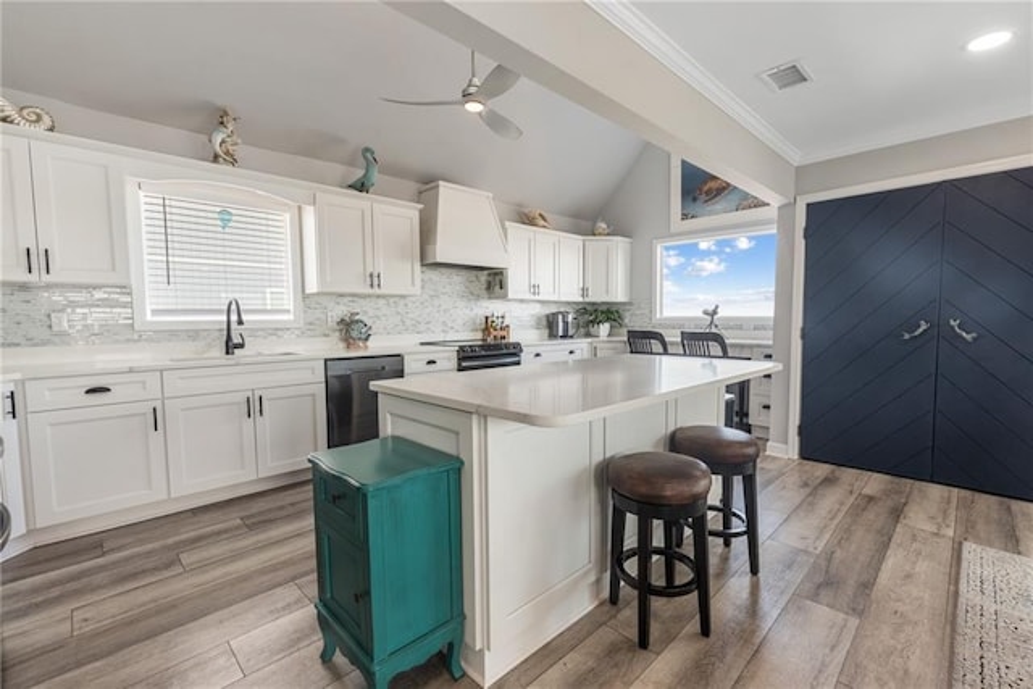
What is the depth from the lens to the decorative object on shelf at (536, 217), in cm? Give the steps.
Edges: (518, 214), (549, 220)
Physical size across the line of sight ≈ 38.2 cm
Apparent size = √((549 - 518)² + (220 - 214)²) = 32 px
Focal length ≈ 450 px
Depth = focal length × physical size / apparent size = 450 × 38.2 / 32 = 537.2 cm
